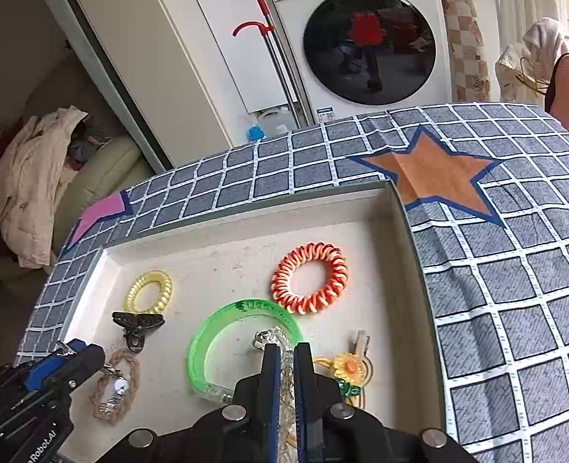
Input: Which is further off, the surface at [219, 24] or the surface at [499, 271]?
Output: surface at [219, 24]
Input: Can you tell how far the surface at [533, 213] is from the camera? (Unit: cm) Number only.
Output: 18.6
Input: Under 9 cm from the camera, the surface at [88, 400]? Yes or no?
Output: no
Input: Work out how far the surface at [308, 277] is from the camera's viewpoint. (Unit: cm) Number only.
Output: 20.9
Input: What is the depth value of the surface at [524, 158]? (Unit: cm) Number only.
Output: 23.2
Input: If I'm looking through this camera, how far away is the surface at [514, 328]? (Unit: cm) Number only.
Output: 13.5
